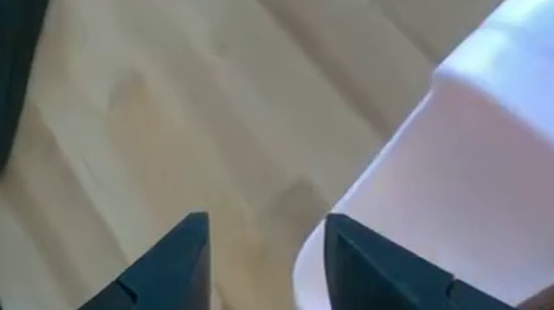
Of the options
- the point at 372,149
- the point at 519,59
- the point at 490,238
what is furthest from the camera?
the point at 372,149

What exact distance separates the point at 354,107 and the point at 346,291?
0.616 ft

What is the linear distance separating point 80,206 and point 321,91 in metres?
0.194

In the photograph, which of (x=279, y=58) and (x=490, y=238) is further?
(x=279, y=58)

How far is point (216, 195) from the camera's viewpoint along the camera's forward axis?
31.2cm

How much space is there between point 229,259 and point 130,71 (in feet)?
0.454

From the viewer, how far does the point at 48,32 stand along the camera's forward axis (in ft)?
1.203

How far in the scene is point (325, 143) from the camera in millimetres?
281

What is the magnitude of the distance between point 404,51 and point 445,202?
0.076 metres

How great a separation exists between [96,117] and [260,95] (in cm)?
12.7

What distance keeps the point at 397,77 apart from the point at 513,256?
9.7cm

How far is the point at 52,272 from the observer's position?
0.376 meters

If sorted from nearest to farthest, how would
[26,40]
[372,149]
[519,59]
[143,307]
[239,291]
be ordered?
[143,307] < [519,59] < [372,149] < [239,291] < [26,40]

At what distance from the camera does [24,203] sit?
1.265 feet

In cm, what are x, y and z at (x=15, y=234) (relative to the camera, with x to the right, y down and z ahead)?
(-20.6, 6.2, 39.3)

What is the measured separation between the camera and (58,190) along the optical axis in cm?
36.9

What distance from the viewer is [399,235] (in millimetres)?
246

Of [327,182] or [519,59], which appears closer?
[519,59]

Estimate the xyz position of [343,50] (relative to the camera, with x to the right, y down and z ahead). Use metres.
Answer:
(0.034, -0.054, 0.274)

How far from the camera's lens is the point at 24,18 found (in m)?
0.358

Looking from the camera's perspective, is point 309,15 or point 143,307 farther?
point 309,15

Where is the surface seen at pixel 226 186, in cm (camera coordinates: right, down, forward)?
(-3.0, 1.8, 30.8)

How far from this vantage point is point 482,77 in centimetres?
19.7
